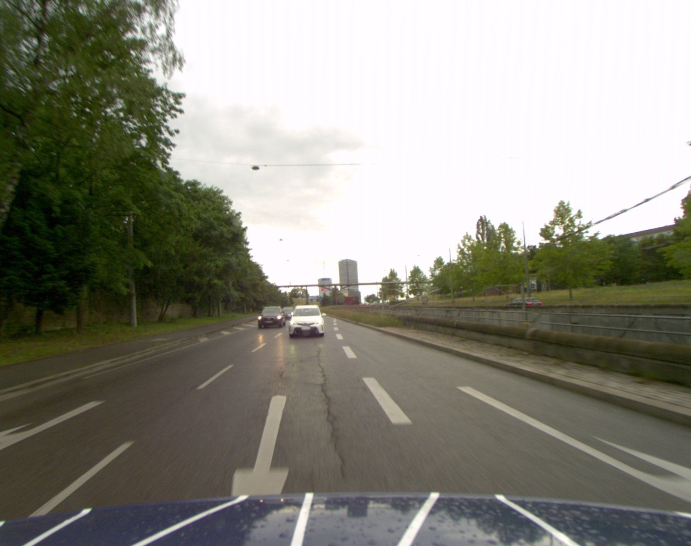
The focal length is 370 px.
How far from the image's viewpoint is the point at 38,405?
613cm

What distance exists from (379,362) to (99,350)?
1068 cm

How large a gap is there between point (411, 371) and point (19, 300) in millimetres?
14624

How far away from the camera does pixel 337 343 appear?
14.7 meters

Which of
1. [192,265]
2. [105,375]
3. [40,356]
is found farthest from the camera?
[192,265]

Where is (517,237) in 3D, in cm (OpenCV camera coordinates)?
(2679, -536, 6288)

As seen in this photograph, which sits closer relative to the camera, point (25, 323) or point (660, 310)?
point (25, 323)

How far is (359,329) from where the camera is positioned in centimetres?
2157

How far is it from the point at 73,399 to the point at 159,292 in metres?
21.6

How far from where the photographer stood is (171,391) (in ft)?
23.5

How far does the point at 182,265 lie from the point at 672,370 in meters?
27.0

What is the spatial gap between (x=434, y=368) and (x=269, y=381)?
392cm

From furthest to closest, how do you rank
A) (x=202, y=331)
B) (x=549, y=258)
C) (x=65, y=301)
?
(x=549, y=258) → (x=202, y=331) → (x=65, y=301)

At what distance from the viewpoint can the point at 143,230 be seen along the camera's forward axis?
68.5ft

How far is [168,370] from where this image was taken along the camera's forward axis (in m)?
9.56

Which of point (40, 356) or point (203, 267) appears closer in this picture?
point (40, 356)

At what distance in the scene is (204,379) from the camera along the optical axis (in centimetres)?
829

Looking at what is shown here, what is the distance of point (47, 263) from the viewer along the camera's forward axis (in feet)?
40.1

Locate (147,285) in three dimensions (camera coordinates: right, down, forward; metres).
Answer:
(-13.97, 0.92, 24.79)

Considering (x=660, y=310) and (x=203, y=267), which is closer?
(x=660, y=310)

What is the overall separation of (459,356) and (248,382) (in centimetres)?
583

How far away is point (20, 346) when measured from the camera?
491 inches

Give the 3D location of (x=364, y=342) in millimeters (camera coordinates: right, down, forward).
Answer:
(685, 2797, 14746)
